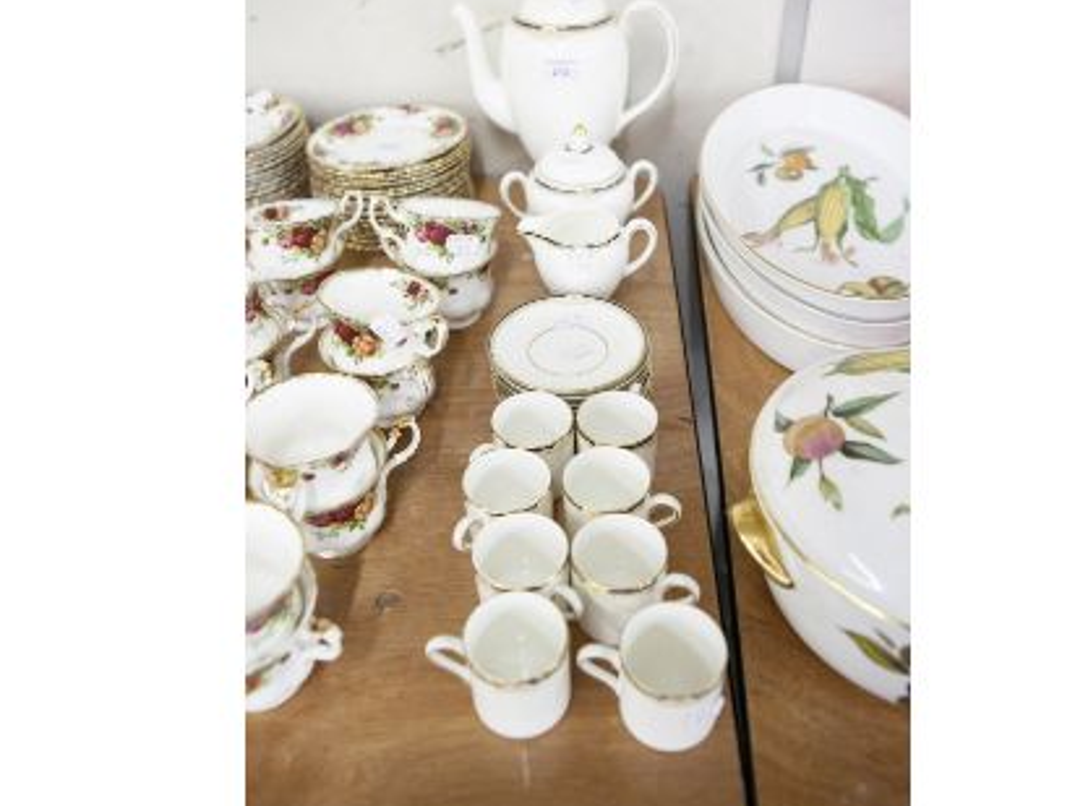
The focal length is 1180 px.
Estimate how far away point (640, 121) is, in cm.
111.8
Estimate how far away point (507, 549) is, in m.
0.686
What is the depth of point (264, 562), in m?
0.646
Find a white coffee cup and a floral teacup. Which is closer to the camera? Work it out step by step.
White coffee cup: at (512, 663), depth ~ 65.9 cm
Floral teacup: at (309, 436), depth ~ 75.7 cm
Depths: 65.9 < 75.7
Closer: white coffee cup
